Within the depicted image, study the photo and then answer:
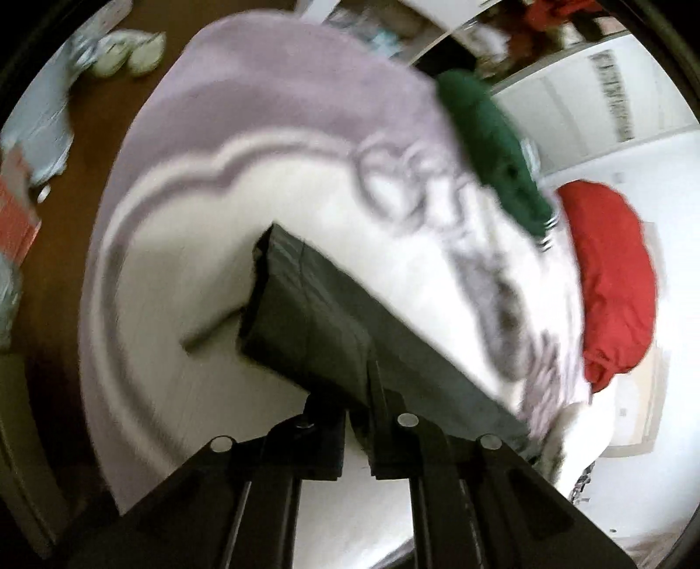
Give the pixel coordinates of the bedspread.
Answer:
(210, 272)

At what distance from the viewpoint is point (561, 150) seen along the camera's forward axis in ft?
2.906

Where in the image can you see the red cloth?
(613, 280)
